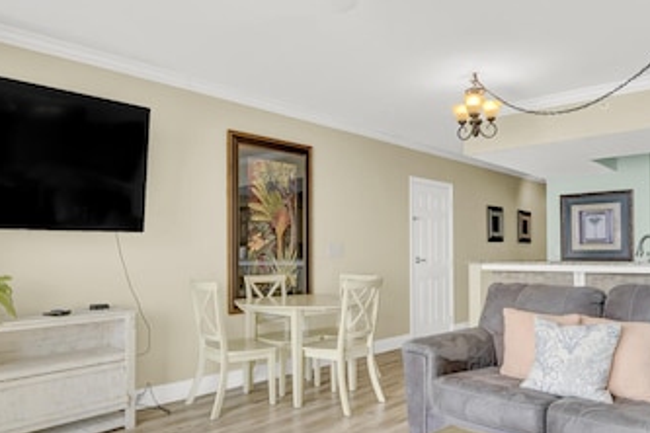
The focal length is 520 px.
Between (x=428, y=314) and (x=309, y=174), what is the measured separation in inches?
101

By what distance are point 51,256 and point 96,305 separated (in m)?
0.42

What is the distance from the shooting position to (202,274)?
13.8 feet

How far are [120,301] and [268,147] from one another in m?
1.81

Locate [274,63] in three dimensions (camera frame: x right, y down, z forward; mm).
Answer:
(-343, -1081, 3819)

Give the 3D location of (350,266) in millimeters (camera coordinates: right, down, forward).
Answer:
(285, 532, 5362)

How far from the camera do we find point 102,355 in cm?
327

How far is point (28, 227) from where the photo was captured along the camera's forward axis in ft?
10.7

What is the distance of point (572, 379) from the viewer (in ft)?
7.37

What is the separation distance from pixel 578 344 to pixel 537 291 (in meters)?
0.58

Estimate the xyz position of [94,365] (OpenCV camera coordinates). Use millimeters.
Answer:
(-1377, 914, 3198)

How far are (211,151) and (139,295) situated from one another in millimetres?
1277

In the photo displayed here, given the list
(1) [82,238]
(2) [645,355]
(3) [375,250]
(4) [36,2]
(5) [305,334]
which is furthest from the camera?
(3) [375,250]

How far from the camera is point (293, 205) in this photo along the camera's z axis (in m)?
4.85

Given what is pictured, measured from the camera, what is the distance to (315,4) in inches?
115

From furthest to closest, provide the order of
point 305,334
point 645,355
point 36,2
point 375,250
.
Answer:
point 375,250, point 305,334, point 36,2, point 645,355

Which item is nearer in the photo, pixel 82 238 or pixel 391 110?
pixel 82 238

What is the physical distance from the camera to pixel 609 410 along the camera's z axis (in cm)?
200

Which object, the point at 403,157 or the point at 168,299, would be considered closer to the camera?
the point at 168,299

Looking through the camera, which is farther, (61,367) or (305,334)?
(305,334)

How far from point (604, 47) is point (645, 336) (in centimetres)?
203

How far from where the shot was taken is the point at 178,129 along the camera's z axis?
4.14 m

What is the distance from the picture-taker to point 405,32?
3.23 m
